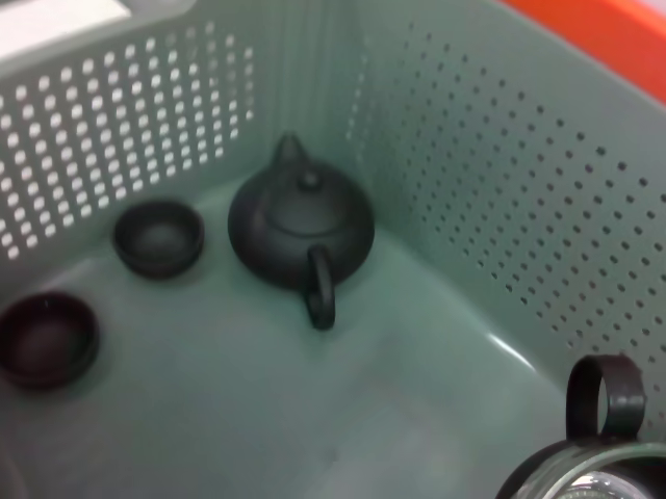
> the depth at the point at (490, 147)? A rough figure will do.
0.30m
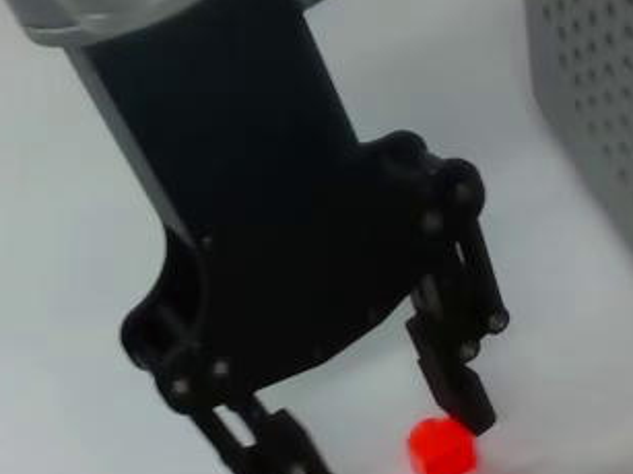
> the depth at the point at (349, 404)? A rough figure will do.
0.37m
